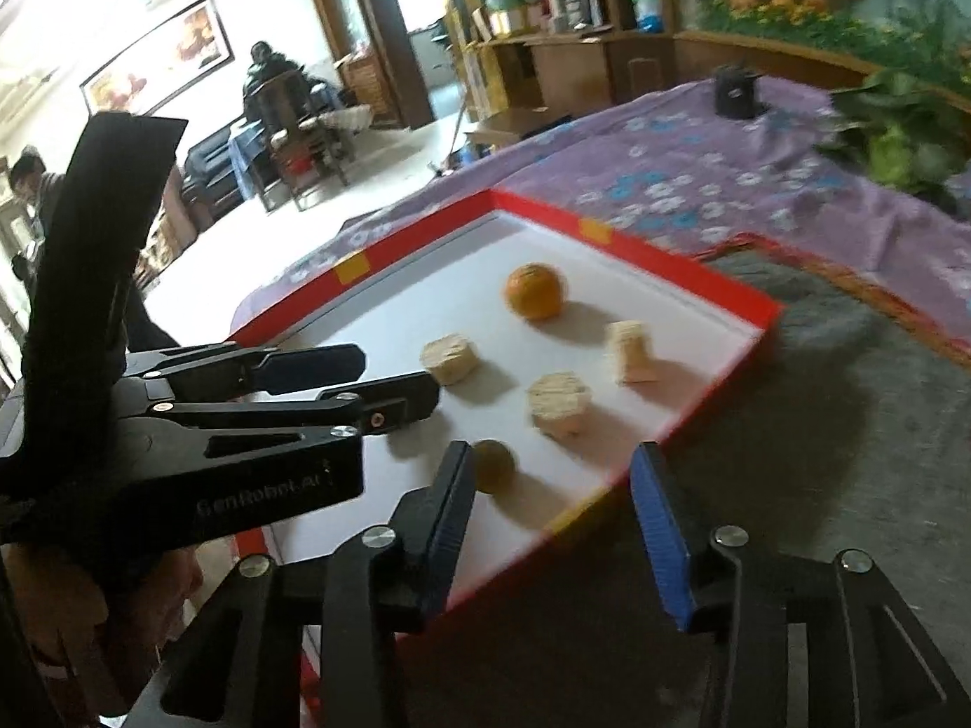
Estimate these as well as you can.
Picture-wise, does getting the orange @ column 533, row 291 to the brown round fruit @ column 493, row 455 require moving it down or up? Answer in JSON. Answer: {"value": "down"}
Is the orange @ column 533, row 291 too wide for the jaws at an opening of 1 cm? Answer in JSON. Answer: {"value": true}
